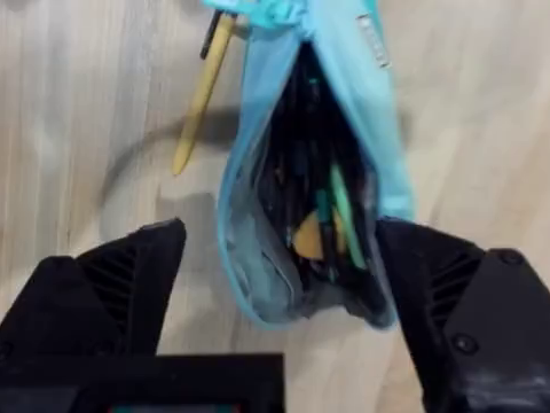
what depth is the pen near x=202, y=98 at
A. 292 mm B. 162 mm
A

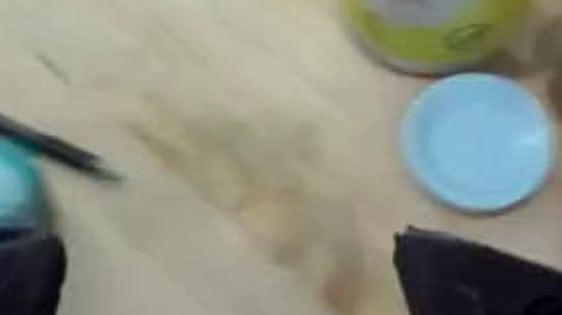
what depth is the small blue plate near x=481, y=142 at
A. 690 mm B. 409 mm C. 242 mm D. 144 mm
B

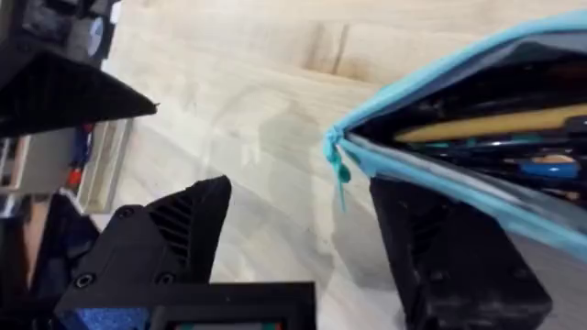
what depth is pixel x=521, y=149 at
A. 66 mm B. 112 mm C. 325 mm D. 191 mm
D

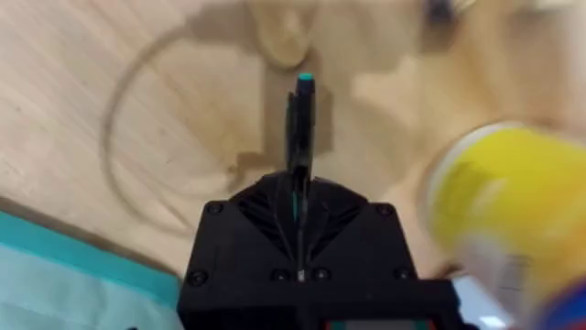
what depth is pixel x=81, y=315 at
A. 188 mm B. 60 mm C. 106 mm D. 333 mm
A

